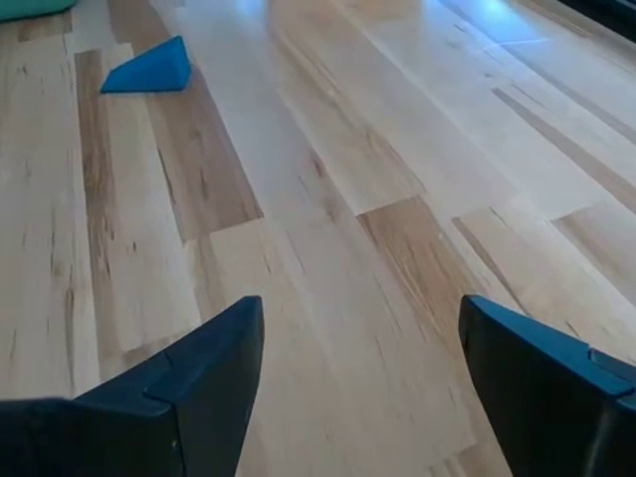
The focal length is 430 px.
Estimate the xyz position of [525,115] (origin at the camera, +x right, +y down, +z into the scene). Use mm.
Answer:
(133, -79, 273)

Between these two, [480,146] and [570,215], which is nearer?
[570,215]

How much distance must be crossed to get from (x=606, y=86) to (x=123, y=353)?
0.338 metres

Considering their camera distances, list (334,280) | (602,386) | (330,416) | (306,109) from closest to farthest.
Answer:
(602,386) → (330,416) → (334,280) → (306,109)

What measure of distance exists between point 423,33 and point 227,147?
19.7 centimetres

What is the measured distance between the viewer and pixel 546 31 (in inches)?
13.52

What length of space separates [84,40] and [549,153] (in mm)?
364

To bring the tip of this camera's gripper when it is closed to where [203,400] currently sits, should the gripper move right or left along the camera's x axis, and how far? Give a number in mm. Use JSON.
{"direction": "left", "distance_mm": 31}

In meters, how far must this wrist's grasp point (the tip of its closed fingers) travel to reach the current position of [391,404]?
0.072

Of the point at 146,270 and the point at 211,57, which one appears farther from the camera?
the point at 211,57

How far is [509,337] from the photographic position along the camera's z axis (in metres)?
0.081

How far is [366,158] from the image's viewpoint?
0.829 ft

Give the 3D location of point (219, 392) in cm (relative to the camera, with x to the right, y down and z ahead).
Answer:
(-1.7, 2.7, 7.6)

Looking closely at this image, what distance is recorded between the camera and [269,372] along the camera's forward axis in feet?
0.567

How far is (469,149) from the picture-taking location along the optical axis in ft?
0.836

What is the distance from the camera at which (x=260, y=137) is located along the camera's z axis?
268 mm

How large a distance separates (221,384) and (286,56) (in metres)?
0.303

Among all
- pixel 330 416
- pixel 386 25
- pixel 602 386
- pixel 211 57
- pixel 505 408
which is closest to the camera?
pixel 602 386

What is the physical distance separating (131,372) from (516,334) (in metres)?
0.068

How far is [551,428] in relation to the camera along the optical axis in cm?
6.9

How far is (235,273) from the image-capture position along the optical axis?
20.4 centimetres

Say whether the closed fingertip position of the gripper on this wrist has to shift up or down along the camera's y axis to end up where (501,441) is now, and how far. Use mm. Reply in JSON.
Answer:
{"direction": "down", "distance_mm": 22}

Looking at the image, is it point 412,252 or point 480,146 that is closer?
point 412,252

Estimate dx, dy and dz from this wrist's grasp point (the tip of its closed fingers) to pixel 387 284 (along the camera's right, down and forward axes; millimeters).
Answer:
(19, 2, 88)

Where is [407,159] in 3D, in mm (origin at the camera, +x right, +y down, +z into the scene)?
(52, -46, 251)

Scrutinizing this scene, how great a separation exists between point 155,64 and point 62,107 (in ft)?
0.229

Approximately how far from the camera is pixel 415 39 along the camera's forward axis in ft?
1.123
